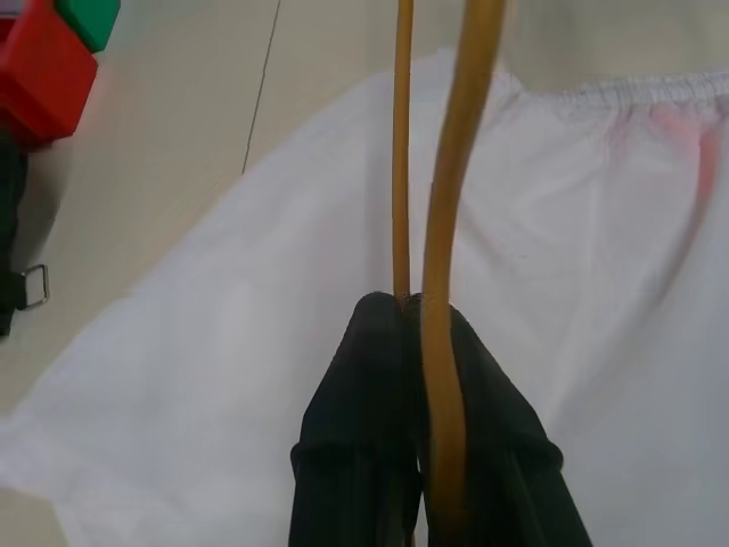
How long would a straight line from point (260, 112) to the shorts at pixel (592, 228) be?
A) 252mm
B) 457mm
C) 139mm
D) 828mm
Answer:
A) 252mm
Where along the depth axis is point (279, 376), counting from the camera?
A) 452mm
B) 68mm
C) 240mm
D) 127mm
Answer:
C) 240mm
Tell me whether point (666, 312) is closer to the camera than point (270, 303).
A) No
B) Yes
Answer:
B) Yes
